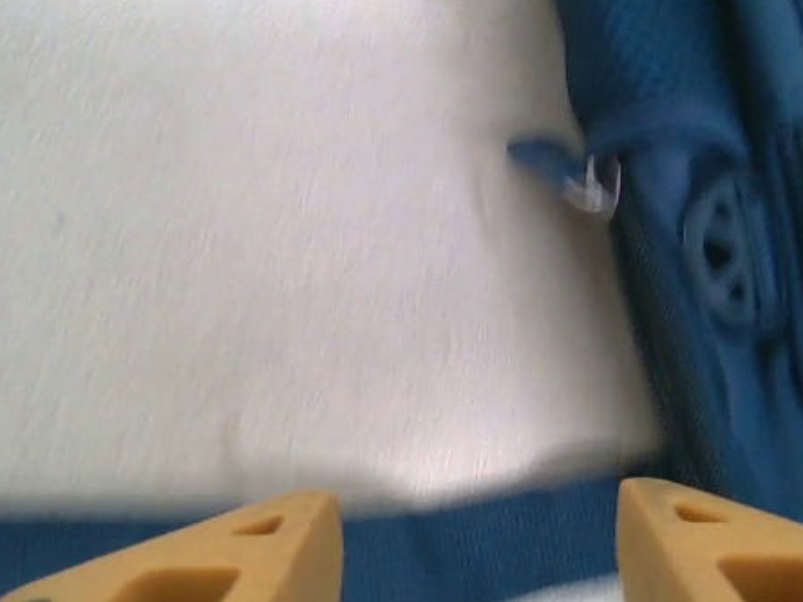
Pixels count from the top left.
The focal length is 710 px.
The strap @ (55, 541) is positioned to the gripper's left.
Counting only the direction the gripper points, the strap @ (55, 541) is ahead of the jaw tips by 20 millimetres.
